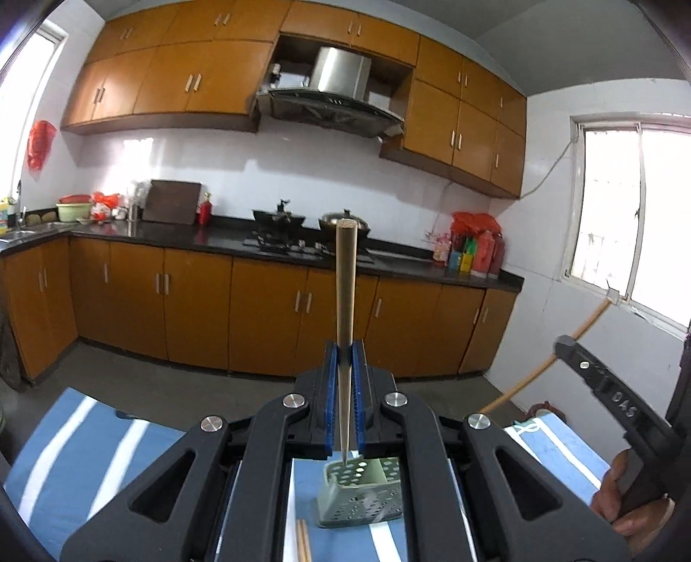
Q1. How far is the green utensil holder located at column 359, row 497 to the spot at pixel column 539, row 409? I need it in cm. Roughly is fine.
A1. 164 cm

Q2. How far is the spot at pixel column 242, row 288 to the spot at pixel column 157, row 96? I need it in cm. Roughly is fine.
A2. 129 cm

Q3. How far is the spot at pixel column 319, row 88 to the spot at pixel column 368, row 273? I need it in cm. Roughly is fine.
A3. 113 cm

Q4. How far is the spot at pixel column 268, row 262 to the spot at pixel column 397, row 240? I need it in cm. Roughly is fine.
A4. 107 cm

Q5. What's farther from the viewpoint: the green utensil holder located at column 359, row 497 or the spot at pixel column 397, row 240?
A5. the spot at pixel column 397, row 240

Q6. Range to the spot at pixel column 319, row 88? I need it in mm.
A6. 1267 mm

